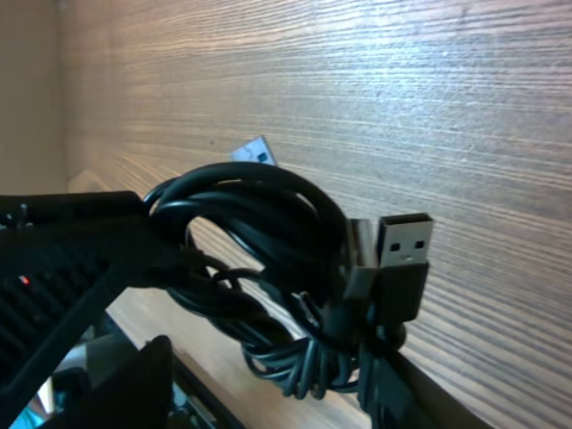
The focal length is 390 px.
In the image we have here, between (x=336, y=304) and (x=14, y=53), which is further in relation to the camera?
(x=14, y=53)

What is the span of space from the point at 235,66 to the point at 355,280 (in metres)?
0.280

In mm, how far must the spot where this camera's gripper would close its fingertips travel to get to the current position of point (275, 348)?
42

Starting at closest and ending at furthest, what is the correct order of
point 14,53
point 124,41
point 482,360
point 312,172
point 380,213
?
point 482,360 < point 380,213 < point 312,172 < point 124,41 < point 14,53

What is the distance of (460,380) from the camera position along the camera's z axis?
8.51 inches

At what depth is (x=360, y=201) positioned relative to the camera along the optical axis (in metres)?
0.249

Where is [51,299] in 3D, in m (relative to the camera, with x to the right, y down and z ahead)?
(-0.065, 0.023, 0.103)

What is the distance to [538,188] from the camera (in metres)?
0.178

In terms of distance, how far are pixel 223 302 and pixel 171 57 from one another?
1.105 feet

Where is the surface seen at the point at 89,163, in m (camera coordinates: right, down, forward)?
(-0.326, -0.084, 0.627)

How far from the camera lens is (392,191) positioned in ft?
0.760

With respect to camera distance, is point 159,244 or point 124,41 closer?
point 159,244

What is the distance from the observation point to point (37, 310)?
0.102m

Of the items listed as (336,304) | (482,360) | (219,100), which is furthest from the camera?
(219,100)

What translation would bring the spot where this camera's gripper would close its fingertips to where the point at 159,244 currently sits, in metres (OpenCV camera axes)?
(-0.034, -0.026, 0.018)

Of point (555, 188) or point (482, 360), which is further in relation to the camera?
point (482, 360)

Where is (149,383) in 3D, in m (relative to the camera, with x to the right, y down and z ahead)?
(-0.027, 0.033, 0.074)

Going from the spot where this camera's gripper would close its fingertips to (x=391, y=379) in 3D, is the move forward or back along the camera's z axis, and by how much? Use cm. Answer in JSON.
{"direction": "back", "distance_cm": 2.0}

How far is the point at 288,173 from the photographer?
10.5 centimetres

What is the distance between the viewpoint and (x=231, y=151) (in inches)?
13.41

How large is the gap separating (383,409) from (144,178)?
452 mm

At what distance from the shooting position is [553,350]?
182mm

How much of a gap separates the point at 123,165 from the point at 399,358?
51.9cm

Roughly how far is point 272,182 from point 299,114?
0.185 metres

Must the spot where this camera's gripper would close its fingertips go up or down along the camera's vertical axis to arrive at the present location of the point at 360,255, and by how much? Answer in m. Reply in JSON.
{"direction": "up", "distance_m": 0.025}

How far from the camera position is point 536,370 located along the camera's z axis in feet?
0.616

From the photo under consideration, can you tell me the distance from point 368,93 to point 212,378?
337 millimetres
